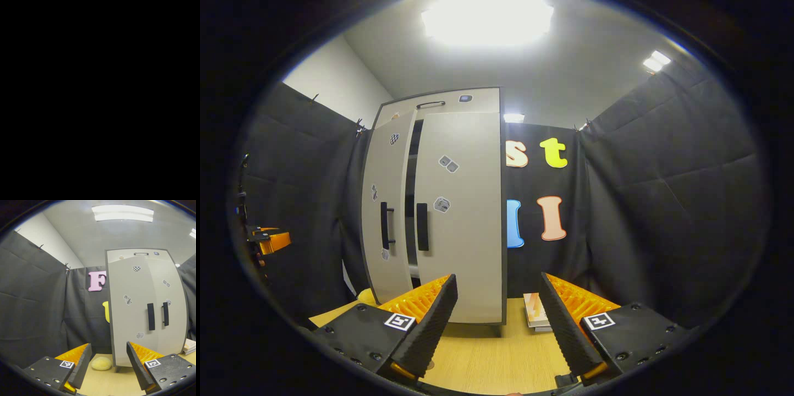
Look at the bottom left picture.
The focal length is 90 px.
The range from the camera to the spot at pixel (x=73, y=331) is nineteen inches.
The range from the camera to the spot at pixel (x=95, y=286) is twenty-one inches.
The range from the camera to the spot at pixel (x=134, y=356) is three inches.
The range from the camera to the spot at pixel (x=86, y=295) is twenty-one inches.
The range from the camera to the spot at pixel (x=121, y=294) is nine inches.
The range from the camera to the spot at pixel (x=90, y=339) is nineteen inches.
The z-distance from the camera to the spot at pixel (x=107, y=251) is twelve inches.
